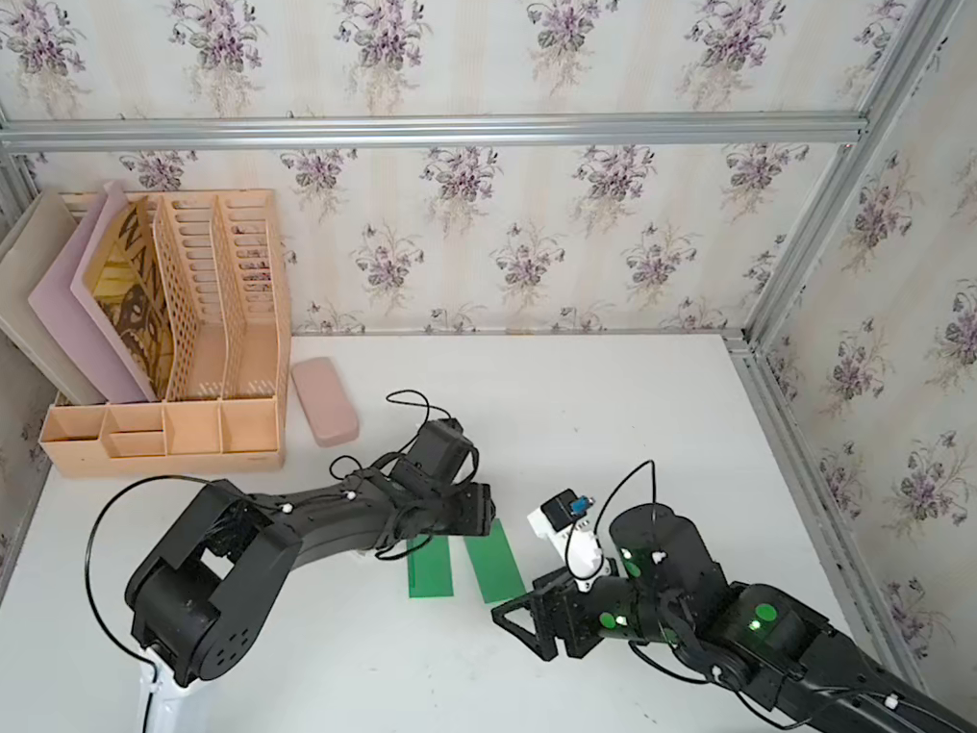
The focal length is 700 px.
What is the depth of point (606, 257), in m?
1.171
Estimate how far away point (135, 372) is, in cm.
98.6
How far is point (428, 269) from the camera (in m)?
1.176
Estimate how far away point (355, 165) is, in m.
1.043
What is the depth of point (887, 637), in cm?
94.3
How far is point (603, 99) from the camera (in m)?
0.974
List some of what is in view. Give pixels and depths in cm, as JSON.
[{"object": "pink folder board", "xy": [63, 289], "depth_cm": 86.9}, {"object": "yellow black patterned book", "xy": [126, 279], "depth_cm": 100.0}]
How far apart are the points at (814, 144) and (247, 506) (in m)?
0.969
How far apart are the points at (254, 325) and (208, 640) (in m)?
0.796
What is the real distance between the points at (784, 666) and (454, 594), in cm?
47.0
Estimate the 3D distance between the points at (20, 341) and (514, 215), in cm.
73.7
